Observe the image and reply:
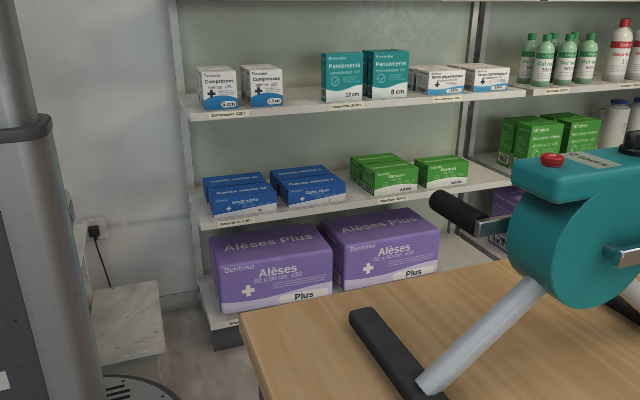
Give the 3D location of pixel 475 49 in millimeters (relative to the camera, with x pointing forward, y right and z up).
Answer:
(2100, 664, 642)

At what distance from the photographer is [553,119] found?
6.791ft

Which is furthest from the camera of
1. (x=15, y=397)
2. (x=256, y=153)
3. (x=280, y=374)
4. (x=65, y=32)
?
(x=256, y=153)

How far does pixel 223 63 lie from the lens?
68.54 inches

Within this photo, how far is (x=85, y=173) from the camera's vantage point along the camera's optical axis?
171.9 cm

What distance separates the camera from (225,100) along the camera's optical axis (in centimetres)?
146.6

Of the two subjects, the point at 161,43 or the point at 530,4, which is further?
the point at 530,4

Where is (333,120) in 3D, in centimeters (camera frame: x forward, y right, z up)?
(196.6, 5.4, 31.8)

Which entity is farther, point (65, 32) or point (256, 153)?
point (256, 153)

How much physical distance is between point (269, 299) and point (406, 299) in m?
1.078

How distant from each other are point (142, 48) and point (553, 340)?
1508 millimetres

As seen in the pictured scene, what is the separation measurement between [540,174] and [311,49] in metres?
1.471

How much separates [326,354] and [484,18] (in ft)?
5.937

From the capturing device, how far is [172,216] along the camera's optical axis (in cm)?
188.4

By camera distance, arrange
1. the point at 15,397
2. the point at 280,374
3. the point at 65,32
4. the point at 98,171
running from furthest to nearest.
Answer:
the point at 98,171 > the point at 65,32 > the point at 15,397 > the point at 280,374

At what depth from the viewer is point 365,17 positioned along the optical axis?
186.5 centimetres

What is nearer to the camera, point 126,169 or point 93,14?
point 93,14

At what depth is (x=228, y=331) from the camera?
1.760 metres

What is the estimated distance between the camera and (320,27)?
5.965ft

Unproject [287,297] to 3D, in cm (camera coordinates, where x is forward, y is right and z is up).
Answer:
(179.0, -11.8, -35.5)

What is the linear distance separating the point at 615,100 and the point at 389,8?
1.155 m

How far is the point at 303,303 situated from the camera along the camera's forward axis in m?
0.747

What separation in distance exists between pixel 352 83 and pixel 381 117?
47.1 centimetres
